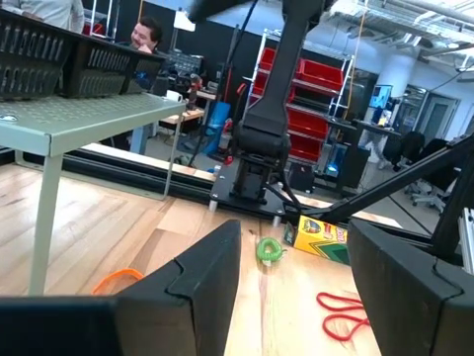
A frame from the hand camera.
Should the hand be moved left or right to match up with the black basket at (x=9, y=49)?
Left
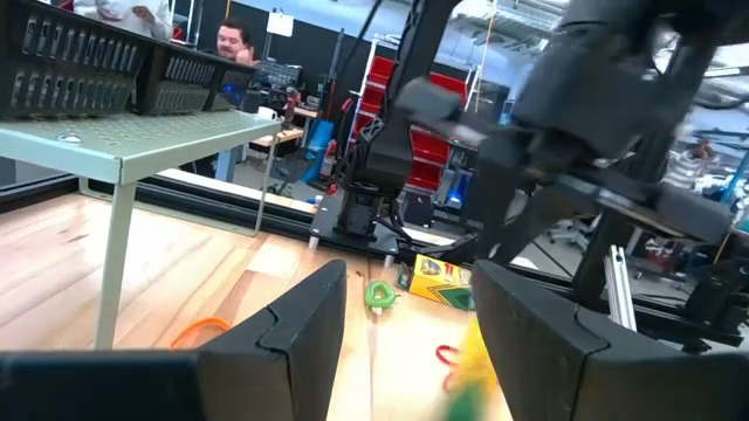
Should the hand be moved left or right to match up with the black basket at (x=71, y=59)?
Left
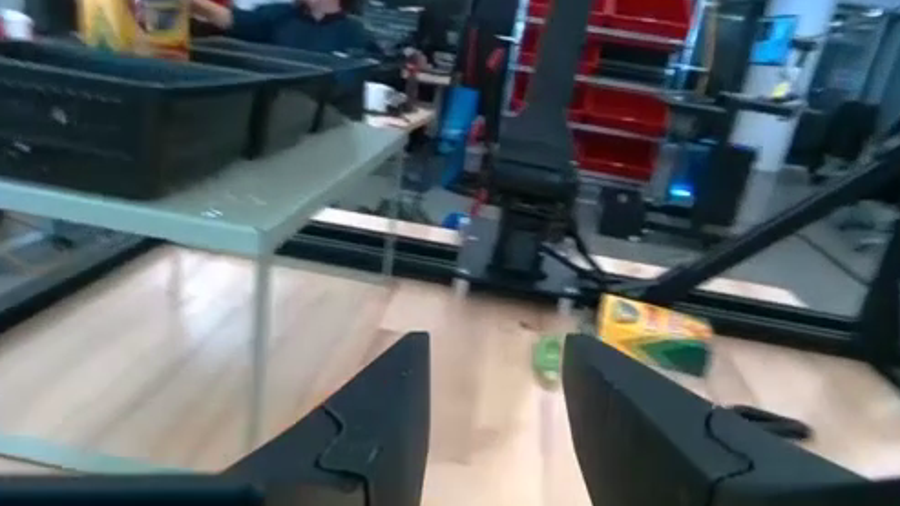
Should the hand be moved left or right to match up with the black basket at (x=66, y=115)?
Left
